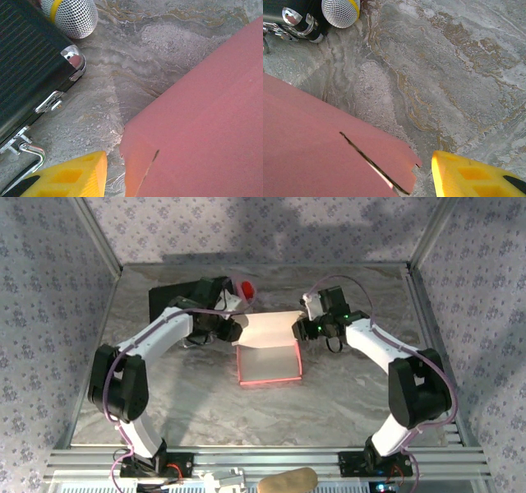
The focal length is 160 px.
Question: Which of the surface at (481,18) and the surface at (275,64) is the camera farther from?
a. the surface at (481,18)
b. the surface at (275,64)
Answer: b

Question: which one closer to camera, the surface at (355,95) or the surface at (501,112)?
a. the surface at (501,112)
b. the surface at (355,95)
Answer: a

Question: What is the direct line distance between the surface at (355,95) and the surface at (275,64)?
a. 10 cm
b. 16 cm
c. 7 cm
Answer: b

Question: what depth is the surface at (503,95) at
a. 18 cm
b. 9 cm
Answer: a

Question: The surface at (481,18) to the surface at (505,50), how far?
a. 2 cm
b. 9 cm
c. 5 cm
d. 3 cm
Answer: c

